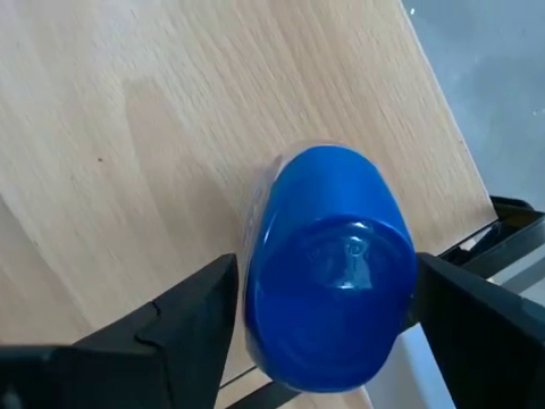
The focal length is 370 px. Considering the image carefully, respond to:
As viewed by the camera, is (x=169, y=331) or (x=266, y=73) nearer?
(x=169, y=331)

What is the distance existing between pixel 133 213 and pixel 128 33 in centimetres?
7.6

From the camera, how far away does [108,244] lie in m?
0.165

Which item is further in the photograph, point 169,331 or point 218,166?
point 218,166

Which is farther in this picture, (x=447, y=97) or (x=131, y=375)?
(x=447, y=97)

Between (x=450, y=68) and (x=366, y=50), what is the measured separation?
3.987 feet

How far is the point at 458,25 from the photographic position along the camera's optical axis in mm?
1170

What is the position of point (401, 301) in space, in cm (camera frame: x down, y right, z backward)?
(2.4, 3.2, -8.9)

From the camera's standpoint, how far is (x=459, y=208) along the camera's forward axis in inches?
7.06

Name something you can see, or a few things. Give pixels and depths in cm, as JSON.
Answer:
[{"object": "blue jar", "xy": [329, 267], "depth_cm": 8.5}]

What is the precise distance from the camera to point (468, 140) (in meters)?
1.219

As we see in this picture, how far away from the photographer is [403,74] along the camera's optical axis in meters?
0.171

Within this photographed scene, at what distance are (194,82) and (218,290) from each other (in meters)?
0.109

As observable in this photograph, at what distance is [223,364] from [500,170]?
1.424 m

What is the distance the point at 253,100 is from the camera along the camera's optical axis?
16.6 cm

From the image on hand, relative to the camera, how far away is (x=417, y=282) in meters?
0.098

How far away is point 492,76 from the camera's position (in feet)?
3.944

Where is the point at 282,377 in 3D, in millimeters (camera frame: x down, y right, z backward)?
(45, 3, -95)
